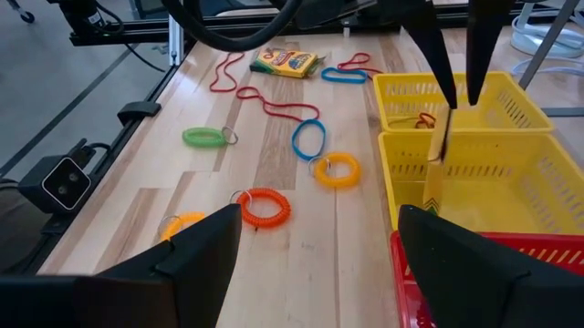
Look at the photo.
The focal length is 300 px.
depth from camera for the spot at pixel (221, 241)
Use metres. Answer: I'd estimate 0.084 m.
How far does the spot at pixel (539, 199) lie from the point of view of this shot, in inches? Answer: It's roughly 10.3 in from the lens.
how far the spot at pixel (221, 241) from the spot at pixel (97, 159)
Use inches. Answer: Approximately 14.9 in.
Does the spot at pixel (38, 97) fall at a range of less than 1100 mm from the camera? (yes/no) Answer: No
